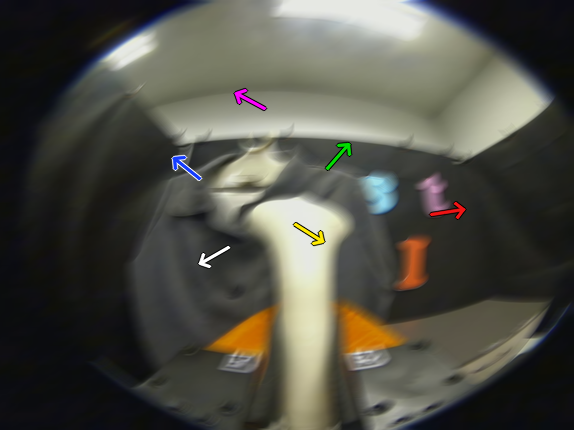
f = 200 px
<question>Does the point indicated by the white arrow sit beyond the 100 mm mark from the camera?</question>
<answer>yes</answer>
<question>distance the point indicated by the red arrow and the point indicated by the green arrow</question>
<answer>around 957 mm</answer>
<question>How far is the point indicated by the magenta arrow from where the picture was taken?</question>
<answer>around 2217 mm</answer>
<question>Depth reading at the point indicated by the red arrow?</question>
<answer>around 933 mm</answer>
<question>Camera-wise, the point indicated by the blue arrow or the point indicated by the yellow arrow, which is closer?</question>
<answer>the point indicated by the yellow arrow</answer>
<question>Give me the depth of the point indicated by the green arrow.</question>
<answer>around 1156 mm</answer>
